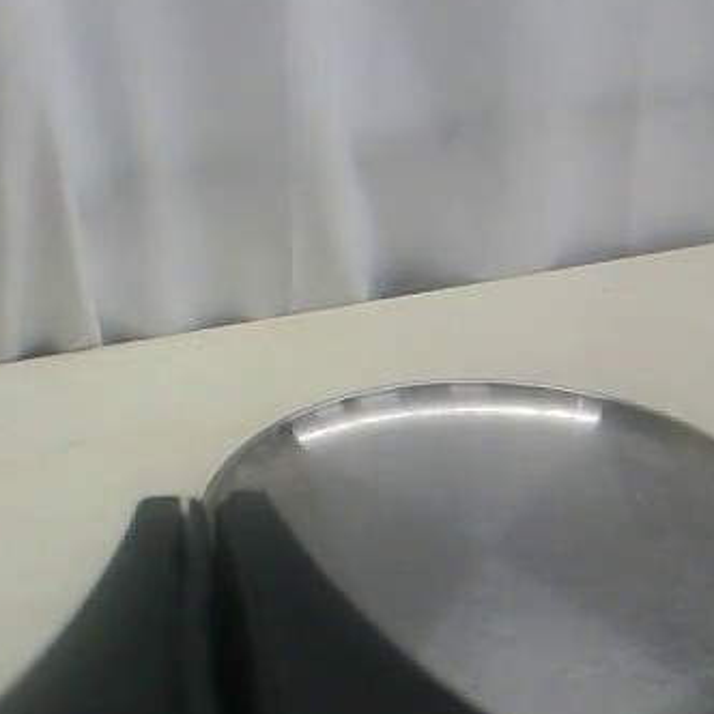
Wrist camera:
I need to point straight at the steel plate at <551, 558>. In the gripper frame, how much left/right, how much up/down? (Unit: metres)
0.142 right, 0.167 down
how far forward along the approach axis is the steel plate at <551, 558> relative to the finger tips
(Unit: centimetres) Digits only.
27.8
